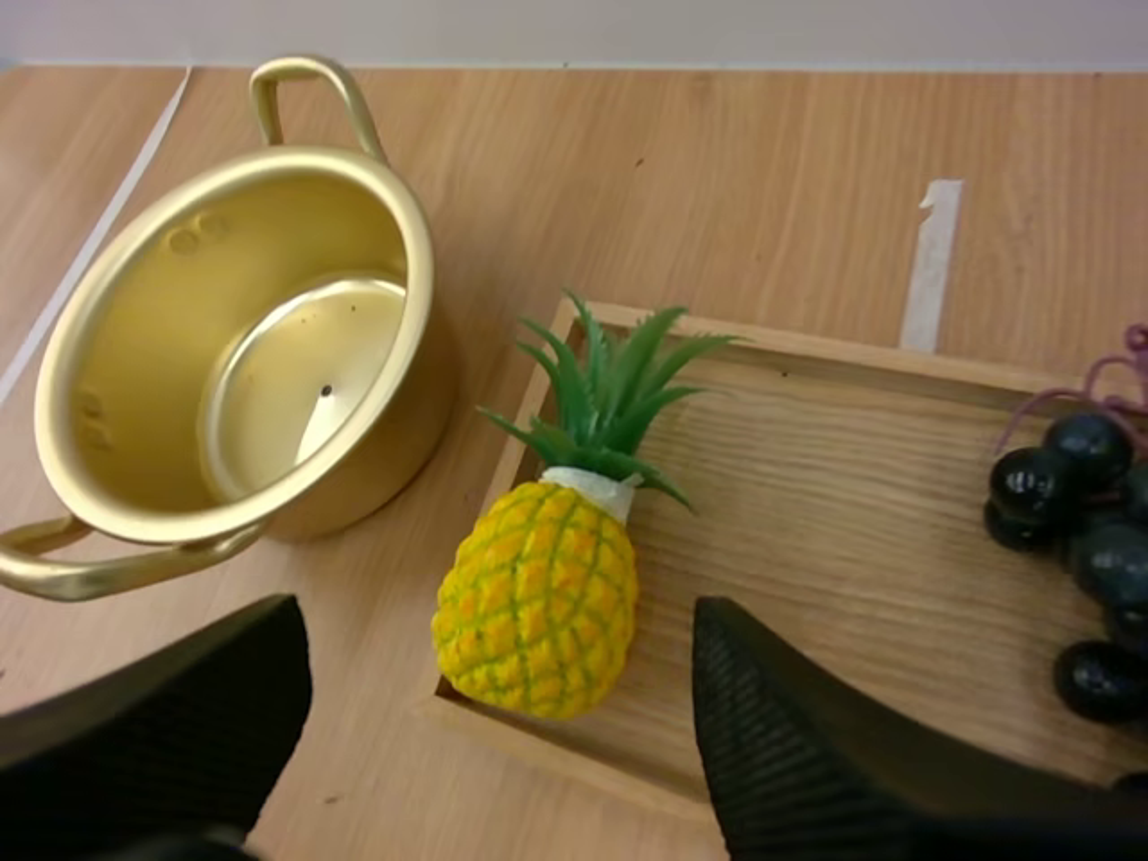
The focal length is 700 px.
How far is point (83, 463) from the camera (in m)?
0.249
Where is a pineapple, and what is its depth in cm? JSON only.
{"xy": [531, 628], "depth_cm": 18.3}
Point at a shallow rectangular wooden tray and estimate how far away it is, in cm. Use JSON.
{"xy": [831, 461], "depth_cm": 23.4}
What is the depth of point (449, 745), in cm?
24.3
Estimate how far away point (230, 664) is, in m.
0.091
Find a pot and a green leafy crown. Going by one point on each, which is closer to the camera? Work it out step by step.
Pot: at (244, 384), depth ≈ 32.2 cm
Green leafy crown: at (612, 393), depth ≈ 20.8 cm
Depths: 20.8 < 32.2
Closer to the camera: green leafy crown
